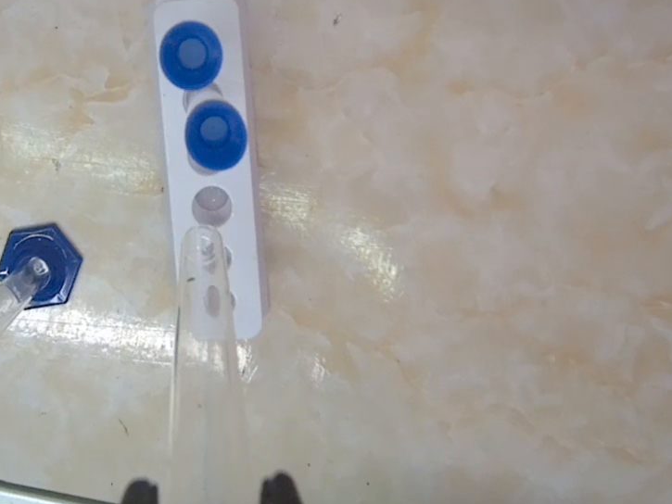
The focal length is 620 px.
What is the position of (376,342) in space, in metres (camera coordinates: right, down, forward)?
(0.017, 0.042, 0.348)

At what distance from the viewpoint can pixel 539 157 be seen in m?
0.343

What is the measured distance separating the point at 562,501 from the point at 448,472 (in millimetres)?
64

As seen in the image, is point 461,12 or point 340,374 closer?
point 461,12

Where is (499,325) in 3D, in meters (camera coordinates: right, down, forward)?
(0.080, 0.033, 0.359)

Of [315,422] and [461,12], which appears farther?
[315,422]

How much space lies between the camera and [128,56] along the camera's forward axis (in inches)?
11.28

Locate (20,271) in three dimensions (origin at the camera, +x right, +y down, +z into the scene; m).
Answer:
(-0.154, 0.010, 0.284)

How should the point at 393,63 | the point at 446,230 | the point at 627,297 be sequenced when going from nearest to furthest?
the point at 393,63
the point at 446,230
the point at 627,297

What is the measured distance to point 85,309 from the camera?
0.312m

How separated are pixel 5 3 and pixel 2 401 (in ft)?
0.637

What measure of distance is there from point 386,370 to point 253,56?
168 mm

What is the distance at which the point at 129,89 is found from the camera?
0.953ft

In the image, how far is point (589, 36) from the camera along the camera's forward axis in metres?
0.334

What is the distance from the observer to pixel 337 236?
1.084 ft

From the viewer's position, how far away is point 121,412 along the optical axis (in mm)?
328

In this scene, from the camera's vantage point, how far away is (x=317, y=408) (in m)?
0.350

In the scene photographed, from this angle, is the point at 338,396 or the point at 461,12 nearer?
the point at 461,12

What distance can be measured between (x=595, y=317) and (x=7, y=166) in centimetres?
31.3

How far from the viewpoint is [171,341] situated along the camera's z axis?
0.325m

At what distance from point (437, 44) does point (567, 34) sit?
64 mm

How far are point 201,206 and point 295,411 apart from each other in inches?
5.19

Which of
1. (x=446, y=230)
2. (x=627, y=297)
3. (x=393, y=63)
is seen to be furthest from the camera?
(x=627, y=297)
